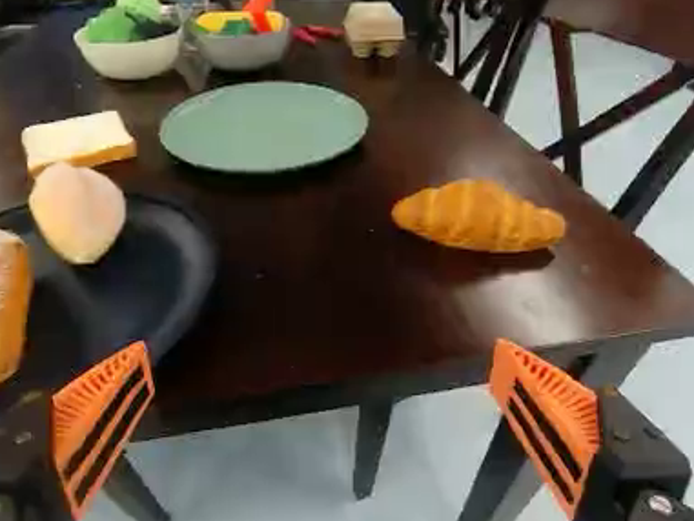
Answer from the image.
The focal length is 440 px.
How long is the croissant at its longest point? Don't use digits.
Fourteen centimetres.

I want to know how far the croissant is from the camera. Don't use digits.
Thirty-five centimetres.

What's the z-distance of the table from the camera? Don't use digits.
Thirty-six centimetres.

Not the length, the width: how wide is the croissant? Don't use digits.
Six centimetres.

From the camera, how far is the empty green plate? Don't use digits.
Fifty-four centimetres.

